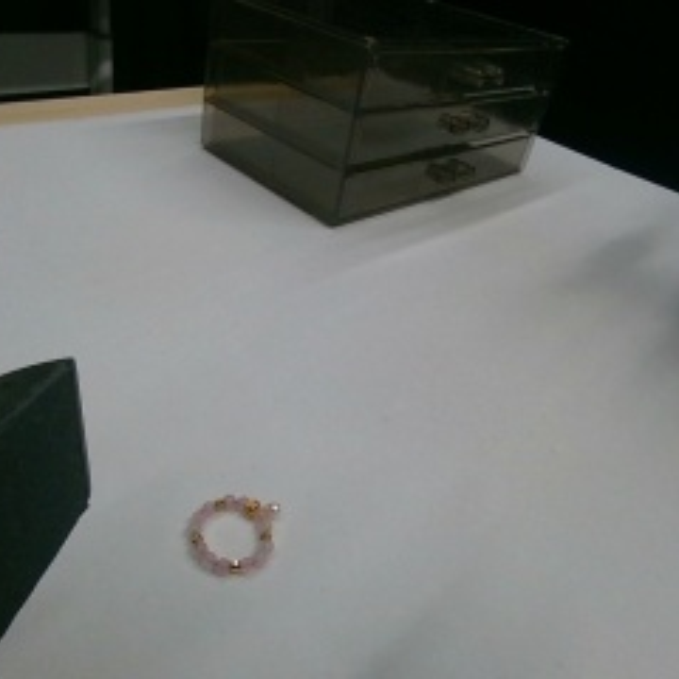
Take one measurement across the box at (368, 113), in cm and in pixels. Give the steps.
Physical span ≈ 25.1 cm
Endpoints: (205, 113), (541, 113)
Apparent span = 541 - 205 = 336 px
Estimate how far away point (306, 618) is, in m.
0.18
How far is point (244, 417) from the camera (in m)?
0.23
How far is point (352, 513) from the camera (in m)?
0.21
